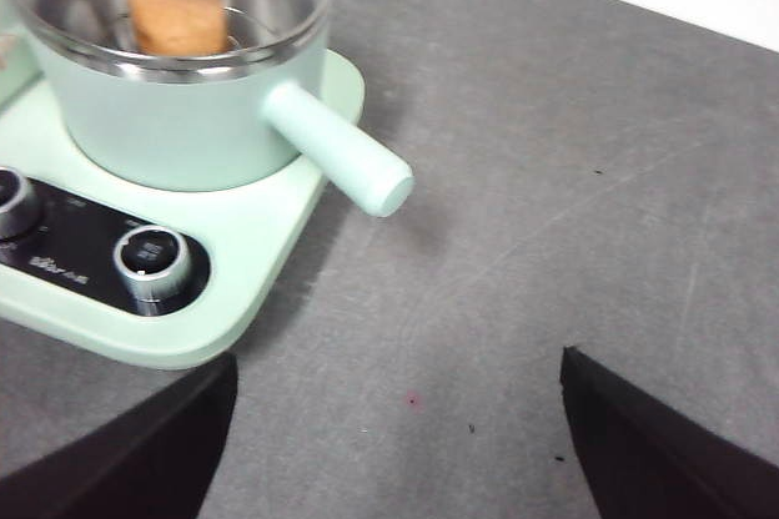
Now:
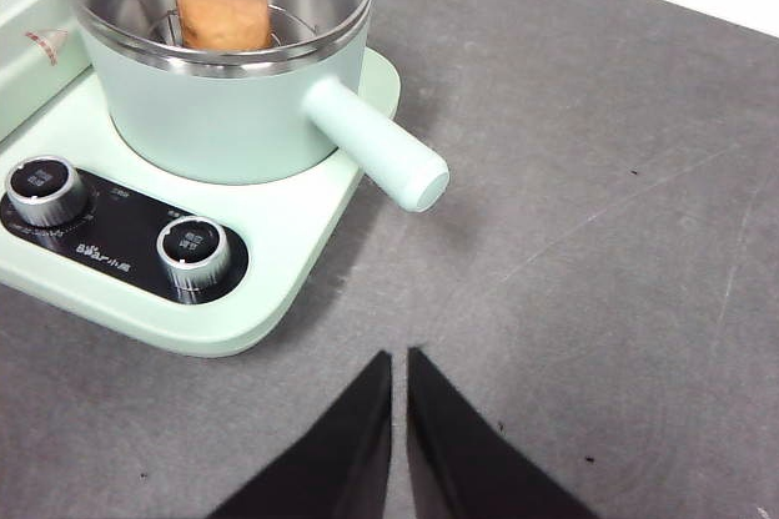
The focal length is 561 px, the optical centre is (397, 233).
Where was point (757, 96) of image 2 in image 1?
[714, 94]
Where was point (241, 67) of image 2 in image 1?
[198, 72]
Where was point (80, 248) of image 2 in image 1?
[35, 261]
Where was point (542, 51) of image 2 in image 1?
[506, 52]
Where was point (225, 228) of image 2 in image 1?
[186, 237]
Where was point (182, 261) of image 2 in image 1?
[141, 272]
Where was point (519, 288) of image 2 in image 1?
[488, 289]
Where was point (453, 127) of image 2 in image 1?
[419, 129]
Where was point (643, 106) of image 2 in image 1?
[605, 106]
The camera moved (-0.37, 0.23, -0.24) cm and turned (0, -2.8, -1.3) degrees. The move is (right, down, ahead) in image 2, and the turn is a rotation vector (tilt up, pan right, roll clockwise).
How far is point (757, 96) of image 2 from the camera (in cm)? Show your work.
Same point in image 1: (714, 94)
Lens distortion: small
Without the rotation = (714, 94) rotated by (0, 2.8, 1.3) degrees = (754, 98)
Shift in x = 754 - 757 = -3 px, too small to triangulate
Depth ≈ 55.4 cm
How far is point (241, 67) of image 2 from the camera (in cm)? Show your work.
Same point in image 1: (198, 72)
Lens distortion: small
Without the rotation = (198, 72) rotated by (0, 2.8, 1.3) degrees = (232, 70)
Shift in x = 232 - 241 = -9 px, too small to triangulate
Depth ≈ 26.6 cm
